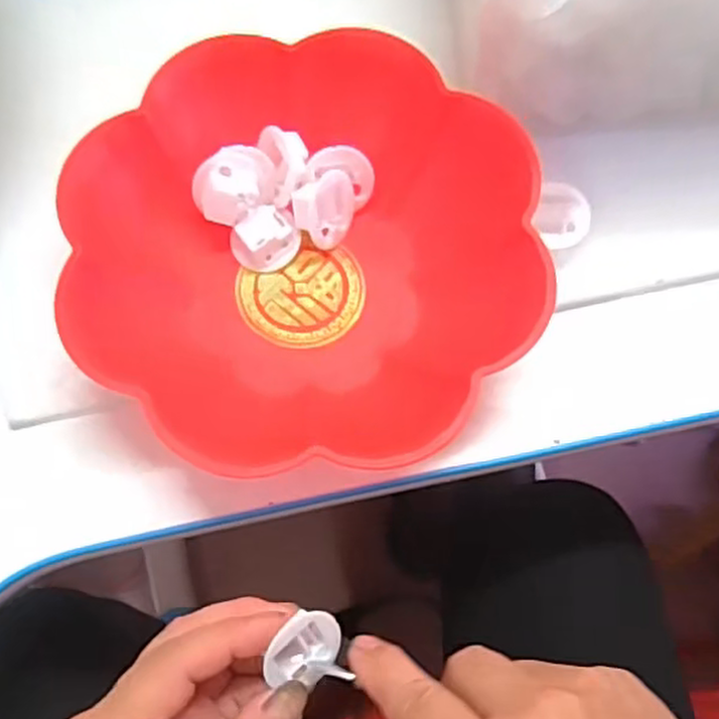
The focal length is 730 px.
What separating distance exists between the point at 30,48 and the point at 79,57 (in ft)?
0.076

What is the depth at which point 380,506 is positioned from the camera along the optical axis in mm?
915

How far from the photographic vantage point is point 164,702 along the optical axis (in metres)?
0.215

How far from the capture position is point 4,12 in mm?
411

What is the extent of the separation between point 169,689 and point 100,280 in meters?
0.180

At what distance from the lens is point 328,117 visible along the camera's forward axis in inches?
14.57

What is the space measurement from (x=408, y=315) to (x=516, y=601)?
23.6 centimetres

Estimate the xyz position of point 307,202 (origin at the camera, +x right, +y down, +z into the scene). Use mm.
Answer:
(-25, -62, 351)

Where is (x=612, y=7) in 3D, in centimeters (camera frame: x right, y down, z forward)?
(9.7, -12.8, 33.3)

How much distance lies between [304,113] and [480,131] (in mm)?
80

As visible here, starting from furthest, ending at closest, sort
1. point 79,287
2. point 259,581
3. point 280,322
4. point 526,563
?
point 259,581, point 526,563, point 280,322, point 79,287

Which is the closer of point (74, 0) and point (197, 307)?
point (197, 307)

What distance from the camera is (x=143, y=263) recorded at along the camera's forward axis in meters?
0.340

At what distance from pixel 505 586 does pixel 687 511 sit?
0.529 m

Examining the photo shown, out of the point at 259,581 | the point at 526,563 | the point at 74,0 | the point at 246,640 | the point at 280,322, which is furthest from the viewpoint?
the point at 259,581

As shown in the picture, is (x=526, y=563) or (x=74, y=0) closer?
(x=74, y=0)

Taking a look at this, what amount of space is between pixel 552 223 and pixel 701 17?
0.092 m

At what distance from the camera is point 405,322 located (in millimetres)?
357

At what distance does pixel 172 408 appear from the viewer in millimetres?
296

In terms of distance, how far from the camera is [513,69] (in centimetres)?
36.8

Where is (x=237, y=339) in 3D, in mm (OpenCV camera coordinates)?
(-58, -4, 343)

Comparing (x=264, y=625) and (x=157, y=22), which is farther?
(x=157, y=22)

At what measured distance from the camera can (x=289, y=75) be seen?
0.367m
